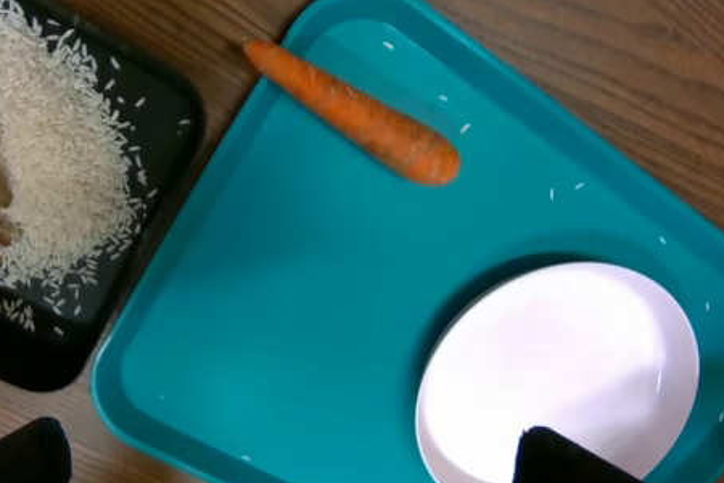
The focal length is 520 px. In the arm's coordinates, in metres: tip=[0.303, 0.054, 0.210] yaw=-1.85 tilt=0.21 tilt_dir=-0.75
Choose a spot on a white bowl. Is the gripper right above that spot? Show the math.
White bowl: at (567, 355)
Spot straight below the gripper: (257, 221)
Gap right in the image ≈ 0.203 m
Gap up in the image ≈ -0.092 m
Image right, in the arm's axes = (cos(yaw), sin(yaw)) = (cos(-1.85), sin(-1.85)) = (-0.276, -0.961)
Image up, in the arm's axes = (-sin(yaw), cos(yaw)) = (0.961, -0.276)
Move = gap right × image right + gap up × image up = 0.203 × (-0.276, -0.961) + (-0.092) × (0.961, -0.276) = (-0.144, -0.170) m
Goal = tip + move = (0.303, 0.054) + (-0.144, -0.170) = (0.159, -0.116) m
Length of the move = √((-0.144)² + (-0.170)²) = 0.223 m
Lined up (within 0.02 m)? 0.223 ≥ 0.02, so no
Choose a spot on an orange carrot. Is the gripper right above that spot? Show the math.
Orange carrot: at (383, 131)
Spot straight below the gripper: (257, 221)
Gap right in the image ≈ 0.063 m
Gap up in the image ≈ 0.051 m
Image right, in the arm's axes = (cos(yaw), sin(yaw)) = (cos(-1.85), sin(-1.85)) = (-0.276, -0.961)
Image up, in the arm's axes = (-sin(yaw), cos(yaw)) = (0.961, -0.276)
Move = gap right × image right + gap up × image up = 0.063 × (-0.276, -0.961) + 0.051 × (0.961, -0.276) = (0.032, -0.075) m
Goal = tip + move = (0.303, 0.054) + (0.032, -0.075) = (0.335, -0.021) m
Length of the move = √(0.032² + (-0.075)²) = 0.082 m
Lined up (within 0.02 m)? 0.082 ≥ 0.02, so no
